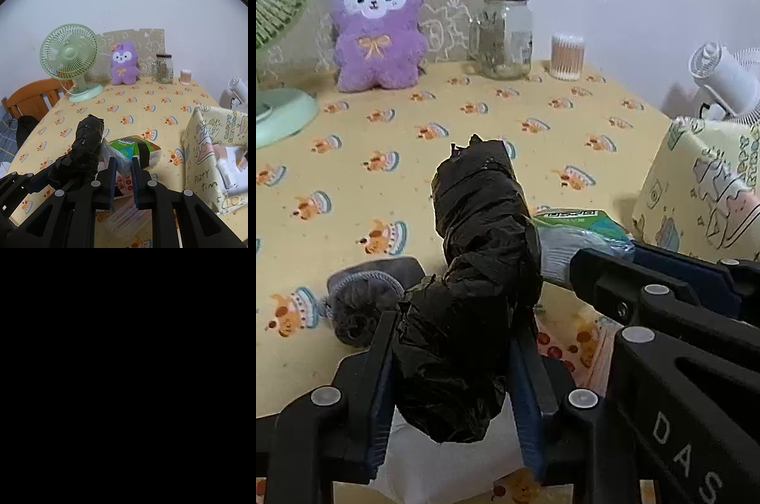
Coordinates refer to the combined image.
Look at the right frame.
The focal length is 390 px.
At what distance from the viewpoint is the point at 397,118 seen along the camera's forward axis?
43.1 cm

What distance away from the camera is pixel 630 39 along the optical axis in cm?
70.7

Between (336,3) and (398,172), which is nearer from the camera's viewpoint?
(398,172)

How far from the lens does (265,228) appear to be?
269 mm

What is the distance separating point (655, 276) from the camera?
0.103 m

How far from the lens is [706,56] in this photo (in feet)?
2.119

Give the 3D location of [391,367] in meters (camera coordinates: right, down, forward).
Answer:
(-0.028, 0.029, 0.091)

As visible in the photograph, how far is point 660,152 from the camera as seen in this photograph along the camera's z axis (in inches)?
9.86

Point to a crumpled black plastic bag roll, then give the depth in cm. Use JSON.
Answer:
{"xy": [478, 281], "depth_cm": 10.8}

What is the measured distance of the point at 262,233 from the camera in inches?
10.44

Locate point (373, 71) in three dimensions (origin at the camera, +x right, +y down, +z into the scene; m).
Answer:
(-0.184, -0.254, 0.480)

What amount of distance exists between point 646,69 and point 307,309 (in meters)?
0.832

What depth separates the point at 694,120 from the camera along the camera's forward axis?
233 millimetres

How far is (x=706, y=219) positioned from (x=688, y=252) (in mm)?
27

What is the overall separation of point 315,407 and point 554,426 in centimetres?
4.9

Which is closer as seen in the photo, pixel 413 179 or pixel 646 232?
pixel 646 232

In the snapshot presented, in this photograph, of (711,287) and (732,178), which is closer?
(711,287)

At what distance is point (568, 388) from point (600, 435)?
19mm
